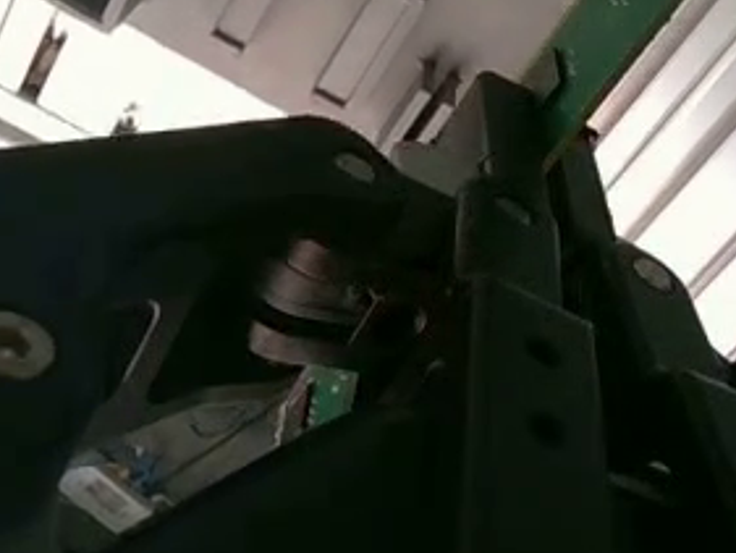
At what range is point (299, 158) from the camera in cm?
11.4

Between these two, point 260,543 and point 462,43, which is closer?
point 260,543

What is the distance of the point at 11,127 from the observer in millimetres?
438

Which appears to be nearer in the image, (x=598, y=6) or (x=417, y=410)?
(x=417, y=410)

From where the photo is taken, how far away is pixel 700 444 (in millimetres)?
94

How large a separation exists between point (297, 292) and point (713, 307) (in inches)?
14.53

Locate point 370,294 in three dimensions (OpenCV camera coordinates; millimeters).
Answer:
(0, 2, 118)

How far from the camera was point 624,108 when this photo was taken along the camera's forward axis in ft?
1.303

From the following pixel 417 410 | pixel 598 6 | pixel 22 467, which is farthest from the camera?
pixel 598 6

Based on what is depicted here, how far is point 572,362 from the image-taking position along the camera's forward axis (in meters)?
0.096

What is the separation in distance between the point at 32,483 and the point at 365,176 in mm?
54

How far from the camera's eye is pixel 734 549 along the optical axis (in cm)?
8.3

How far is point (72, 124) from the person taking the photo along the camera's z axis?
432mm

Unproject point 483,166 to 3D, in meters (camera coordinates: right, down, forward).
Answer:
(0.015, -0.015, 0.136)

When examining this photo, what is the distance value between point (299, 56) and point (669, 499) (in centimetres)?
31.9

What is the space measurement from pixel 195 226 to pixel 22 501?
3.2 cm

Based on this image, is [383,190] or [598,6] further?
[598,6]

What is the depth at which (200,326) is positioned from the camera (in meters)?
0.110

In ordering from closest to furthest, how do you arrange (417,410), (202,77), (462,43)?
(417,410) → (462,43) → (202,77)

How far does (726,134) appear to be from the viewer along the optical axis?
15.68 inches

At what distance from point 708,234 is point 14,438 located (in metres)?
0.392

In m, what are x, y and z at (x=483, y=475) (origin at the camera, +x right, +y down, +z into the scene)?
(0.009, 0.015, 0.079)
